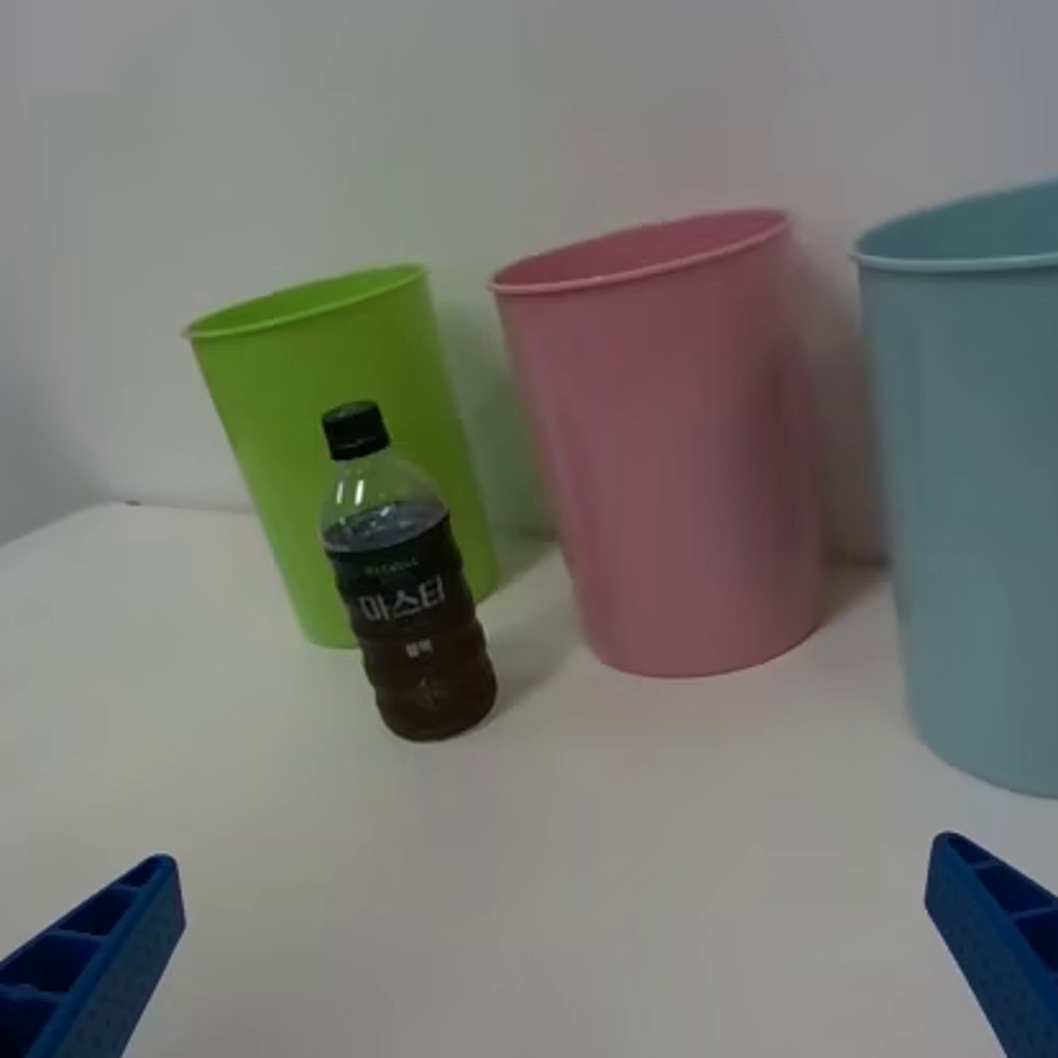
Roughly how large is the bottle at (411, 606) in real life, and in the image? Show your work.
Real span: about 18.2 cm
Opposite edges: (344, 408), (455, 732)
Apparent span = sqrt((455 - 344)^2 + (732 - 408)^2) = 342 px
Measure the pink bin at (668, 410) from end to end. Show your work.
Real span: about 26.5 cm
Opposite edges: (635, 228), (723, 669)
Apparent span = sqrt((723 - 635)^2 + (669 - 228)^2) = 450 px
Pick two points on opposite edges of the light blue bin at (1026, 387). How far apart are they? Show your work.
Real span: about 26.0 cm
Opposite edges: (1014, 190), (1014, 788)
Apparent span = 788 - 190 = 598 px
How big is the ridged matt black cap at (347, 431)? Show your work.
Real span: about 2.8 cm
Opposite edges: (327, 438), (381, 421)
Apparent span = sqrt((381 - 327)^2 + (438 - 421)^2) = 57 px
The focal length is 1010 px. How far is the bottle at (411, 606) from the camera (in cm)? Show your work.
Distance = focal length * real span / apparent span = 1010 * 18.2 / 342 = 53.7 cm
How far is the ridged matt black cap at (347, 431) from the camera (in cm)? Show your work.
Distance = focal length * real span / apparent span = 1010 * 2.8 / 57 = 49.6 cm
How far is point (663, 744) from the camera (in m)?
0.50
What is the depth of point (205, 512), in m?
1.04
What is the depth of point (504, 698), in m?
0.57
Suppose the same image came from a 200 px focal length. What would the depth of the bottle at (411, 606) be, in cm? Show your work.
Distance = focal length * real span / apparent span = 200 * 18.2 / 342 = 10.6 cm
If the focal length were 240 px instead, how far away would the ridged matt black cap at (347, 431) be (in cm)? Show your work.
Distance = focal length * real span / apparent span = 240 * 2.8 / 57 = 11.8 cm
